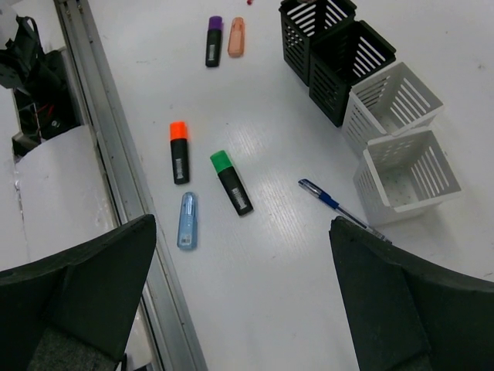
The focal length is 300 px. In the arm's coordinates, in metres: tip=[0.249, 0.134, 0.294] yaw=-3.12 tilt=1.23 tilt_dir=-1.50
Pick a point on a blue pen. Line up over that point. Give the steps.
Blue pen: at (304, 183)
Spot straight below the gripper: (277, 268)
Gap right in the picture ≈ 0.043 m
Gap up in the picture ≈ 0.117 m
Picture right, in the arm's axes = (cos(yaw), sin(yaw)) = (cos(-3.12), sin(-3.12)) = (-1.000, -0.022)
Picture up, in the arm's axes = (-sin(yaw), cos(yaw)) = (0.022, -1.000)
Move = gap right · picture right + gap up · picture up = 0.043 · (-1.000, -0.022) + 0.117 · (0.022, -1.000) = (-0.040, -0.118) m
Goal = tip + move = (0.249, 0.134) + (-0.040, -0.118) = (0.209, 0.016) m
Length of the move = √((-0.040)² + (-0.118)²) = 0.125 m
Lined up before the move (within 0.02 m)? 0.125 ≥ 0.02, so no
